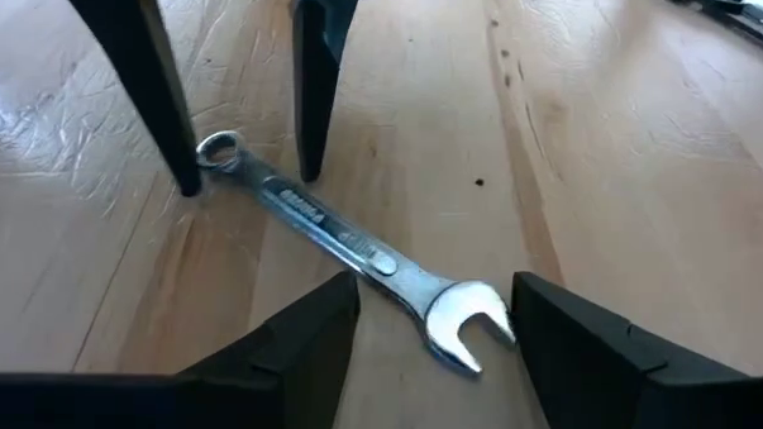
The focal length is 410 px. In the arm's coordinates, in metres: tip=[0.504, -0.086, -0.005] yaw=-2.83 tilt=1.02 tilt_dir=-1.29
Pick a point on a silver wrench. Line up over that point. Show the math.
Silver wrench: pixel (361, 247)
Spot straight below the gripper: (439, 291)
Offset right in the image: about -0.021 m
Offset up in the image: about 0.012 m
Image right, in the arm's axes = (cos(yaw), sin(yaw)) = (cos(-2.83), sin(-2.83)) = (-0.952, -0.307)
Image up, in the arm's axes = (-sin(yaw), cos(yaw)) = (0.307, -0.952)
Move = offset right * image right + offset up * image up = -0.021 * (-0.952, -0.307) + 0.012 * (0.307, -0.952) = (0.024, -0.005) m
Target = tip + move = (0.504, -0.086) + (0.024, -0.005) = (0.528, -0.091) m
Distance to move = sqrt(0.024^2 + (-0.005)^2) = 0.025 m
Lined up before moving (within 0.02 m)? 0.025 >= 0.02, so no
